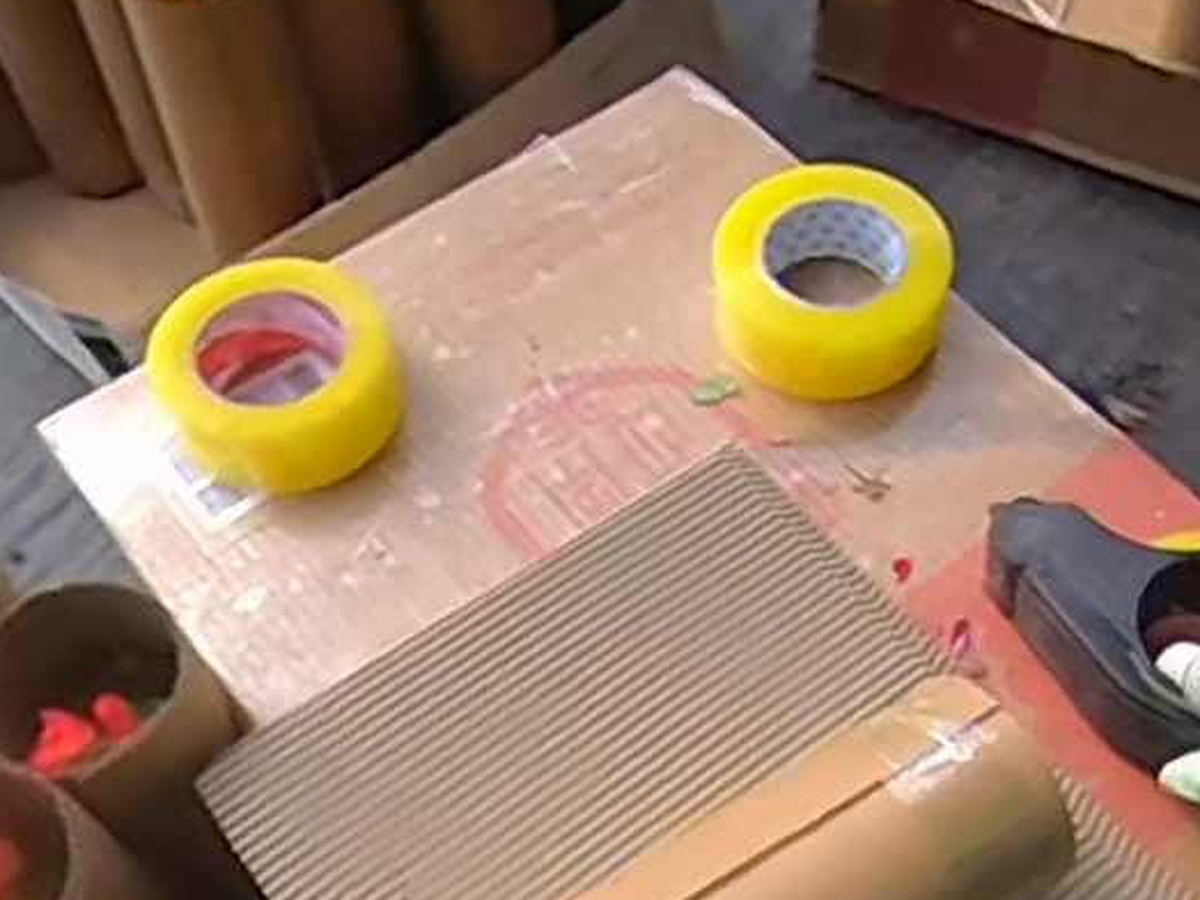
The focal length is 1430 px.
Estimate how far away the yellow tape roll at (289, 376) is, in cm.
77.2
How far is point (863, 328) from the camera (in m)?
0.800
